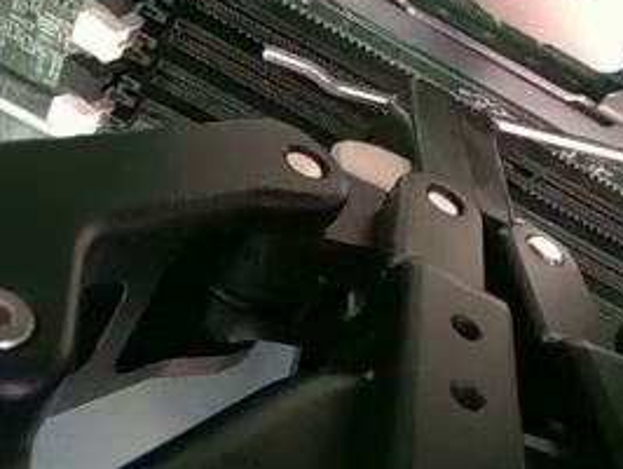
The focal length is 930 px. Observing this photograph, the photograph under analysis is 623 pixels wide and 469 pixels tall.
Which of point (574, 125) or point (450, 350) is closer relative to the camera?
point (450, 350)

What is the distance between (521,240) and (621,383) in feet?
0.108

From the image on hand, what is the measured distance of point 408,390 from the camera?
8.0 centimetres

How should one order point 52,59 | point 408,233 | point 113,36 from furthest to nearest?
point 52,59 → point 113,36 → point 408,233

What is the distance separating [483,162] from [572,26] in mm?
27

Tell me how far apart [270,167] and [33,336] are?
0.042m

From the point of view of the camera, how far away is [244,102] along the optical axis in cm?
18.0

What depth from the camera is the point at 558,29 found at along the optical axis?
0.147 m

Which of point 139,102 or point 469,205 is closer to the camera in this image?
point 469,205

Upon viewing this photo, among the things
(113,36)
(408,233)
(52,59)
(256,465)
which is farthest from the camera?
(52,59)

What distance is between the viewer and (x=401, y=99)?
0.499ft

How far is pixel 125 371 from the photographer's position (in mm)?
104

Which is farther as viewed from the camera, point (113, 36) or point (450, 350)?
point (113, 36)

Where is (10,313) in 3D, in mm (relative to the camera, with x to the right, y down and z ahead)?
(-23, 6, 73)

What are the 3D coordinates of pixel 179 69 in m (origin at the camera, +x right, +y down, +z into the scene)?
(-0.025, -0.032, 0.177)

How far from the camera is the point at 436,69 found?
16.7 centimetres

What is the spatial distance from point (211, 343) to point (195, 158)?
2.3 centimetres

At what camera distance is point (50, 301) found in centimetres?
7.6

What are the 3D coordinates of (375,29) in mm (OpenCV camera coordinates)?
(12, -37, 165)

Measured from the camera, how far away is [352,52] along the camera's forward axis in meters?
0.168

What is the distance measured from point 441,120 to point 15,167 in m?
0.080

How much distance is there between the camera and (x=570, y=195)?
173mm

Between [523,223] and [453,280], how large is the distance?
0.111ft
